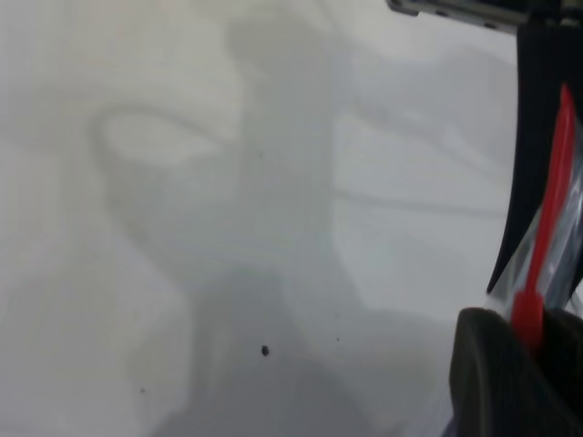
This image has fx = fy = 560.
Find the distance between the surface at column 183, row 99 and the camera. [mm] 258 millimetres
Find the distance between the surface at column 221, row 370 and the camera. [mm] 218 millimetres
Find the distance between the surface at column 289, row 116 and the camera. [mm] 288 millimetres
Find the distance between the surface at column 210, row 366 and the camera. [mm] 216 millimetres
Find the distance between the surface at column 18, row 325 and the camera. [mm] 186 millimetres
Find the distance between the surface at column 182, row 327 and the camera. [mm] 216 millimetres
